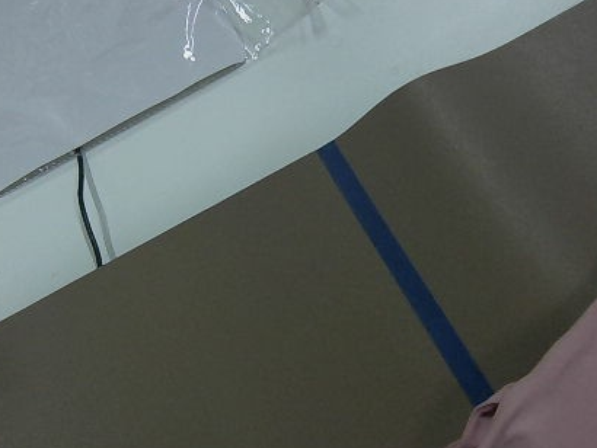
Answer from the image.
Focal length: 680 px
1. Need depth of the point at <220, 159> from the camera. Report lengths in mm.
Depth: 480 millimetres.
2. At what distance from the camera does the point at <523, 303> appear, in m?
I'd say 0.284 metres.
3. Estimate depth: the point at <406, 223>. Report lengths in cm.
It's about 31.1 centimetres away.
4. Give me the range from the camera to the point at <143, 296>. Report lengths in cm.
33.0 centimetres, roughly.
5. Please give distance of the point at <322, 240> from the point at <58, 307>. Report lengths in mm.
Approximately 138 millimetres.
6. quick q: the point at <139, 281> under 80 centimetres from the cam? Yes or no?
yes
